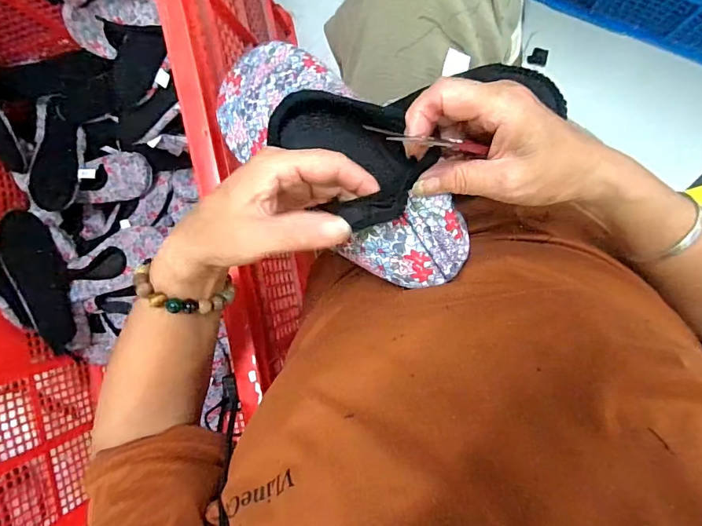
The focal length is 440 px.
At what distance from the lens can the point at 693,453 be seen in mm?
183

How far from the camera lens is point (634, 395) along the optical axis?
198mm

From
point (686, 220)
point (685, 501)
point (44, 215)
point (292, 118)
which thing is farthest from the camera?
point (44, 215)

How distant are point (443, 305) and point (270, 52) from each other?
264 millimetres

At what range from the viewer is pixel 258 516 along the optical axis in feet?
0.70

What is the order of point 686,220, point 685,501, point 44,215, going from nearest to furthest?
point 685,501 → point 686,220 → point 44,215

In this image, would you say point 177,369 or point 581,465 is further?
point 177,369

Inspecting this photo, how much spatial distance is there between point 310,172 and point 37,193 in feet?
3.02

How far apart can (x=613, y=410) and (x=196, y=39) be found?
47.0 cm

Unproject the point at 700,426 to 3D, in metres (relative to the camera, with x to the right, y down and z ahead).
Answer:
(0.150, 0.070, 0.185)

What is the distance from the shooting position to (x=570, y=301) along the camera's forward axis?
0.24m

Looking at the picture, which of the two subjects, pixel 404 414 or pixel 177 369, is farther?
pixel 177 369

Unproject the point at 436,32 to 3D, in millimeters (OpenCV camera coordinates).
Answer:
(71, -191, 364)

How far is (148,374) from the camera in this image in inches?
12.09

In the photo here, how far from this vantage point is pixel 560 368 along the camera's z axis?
0.22 m

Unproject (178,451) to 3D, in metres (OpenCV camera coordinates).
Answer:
(-0.118, 0.130, 0.306)

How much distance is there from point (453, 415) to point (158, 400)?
213 mm

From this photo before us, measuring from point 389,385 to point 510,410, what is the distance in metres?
0.06

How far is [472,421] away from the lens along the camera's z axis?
0.21 metres

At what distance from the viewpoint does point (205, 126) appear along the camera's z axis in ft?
1.36

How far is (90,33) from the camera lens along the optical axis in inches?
30.69

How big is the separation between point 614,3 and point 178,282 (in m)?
0.92

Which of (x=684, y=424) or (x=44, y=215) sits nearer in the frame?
(x=684, y=424)
